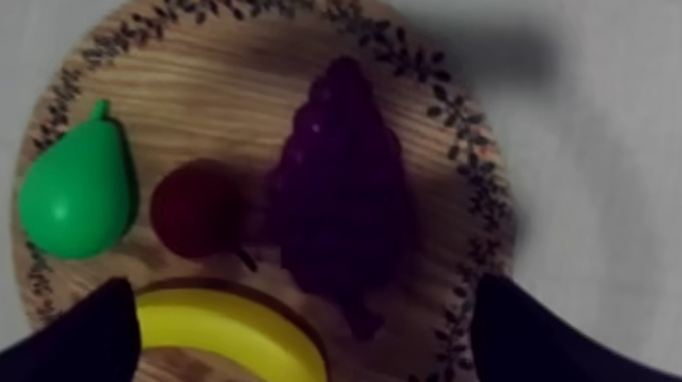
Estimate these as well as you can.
<question>At what distance from the camera does pixel (136, 57) appear?</question>
<answer>0.302 meters.</answer>
<question>Guess how far pixel (636, 77) is from the lens.</question>
<answer>0.265 meters.</answer>
<question>What's the depth to pixel (328, 198)?</question>
<answer>0.240 meters.</answer>
<question>Does the small red fruit at (198, 208) sit beyond the 0.45 meters mark from the camera? Yes or no?</question>
<answer>No.</answer>
<question>What's the distance to pixel (624, 317) from the camera position?</question>
<answer>0.268 meters.</answer>
<question>Tell me the distance from the viewpoint to pixel (226, 369).</question>
<answer>0.301 meters.</answer>
<question>Between pixel (328, 198) and the small red fruit at (198, 208), what's the distance?</question>
<answer>0.067 meters.</answer>
<question>I want to know how far pixel (434, 136) is from the camera.</question>
<answer>0.273 meters.</answer>
